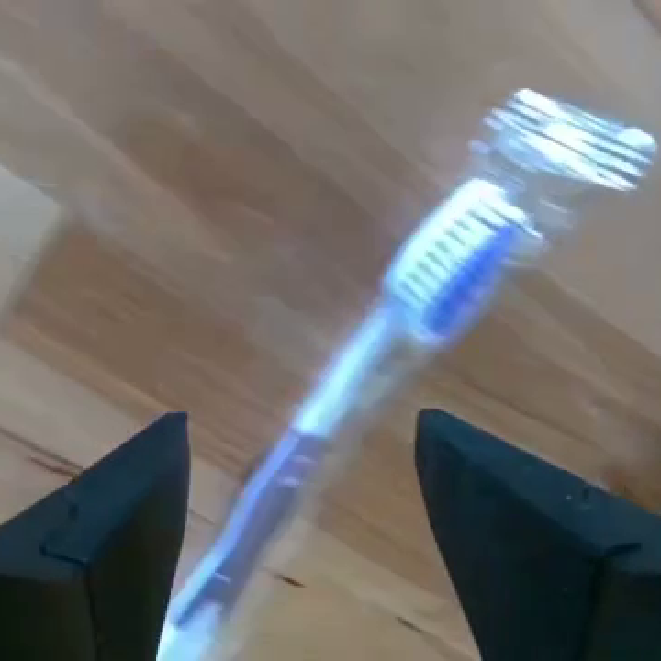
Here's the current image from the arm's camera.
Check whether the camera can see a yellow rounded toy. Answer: nope
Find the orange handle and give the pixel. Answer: no orange handle in view
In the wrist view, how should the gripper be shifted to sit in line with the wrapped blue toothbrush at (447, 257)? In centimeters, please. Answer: right: 2.9 cm, up: 2.6 cm
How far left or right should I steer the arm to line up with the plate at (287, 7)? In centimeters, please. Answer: no plate visible
